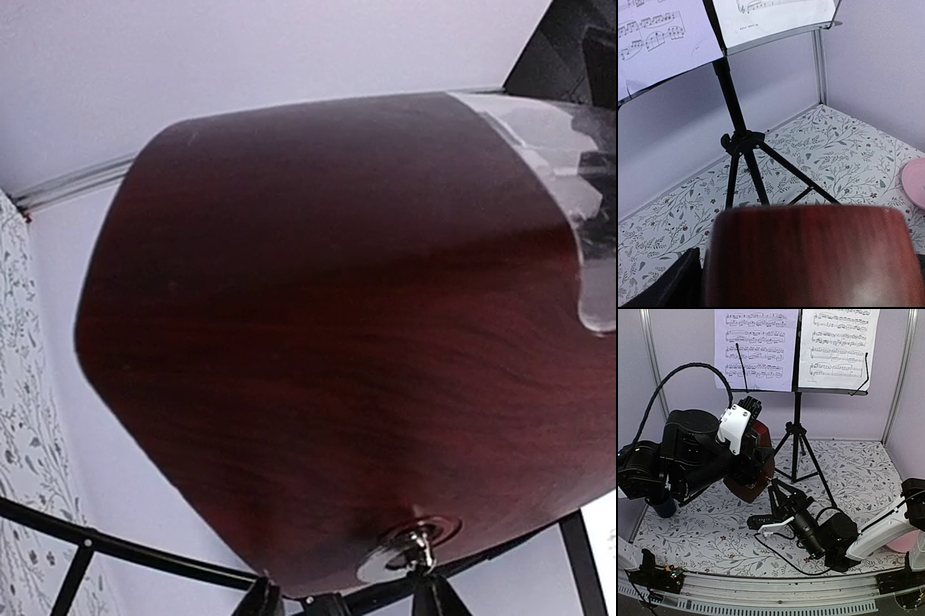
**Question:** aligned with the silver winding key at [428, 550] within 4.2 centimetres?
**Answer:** yep

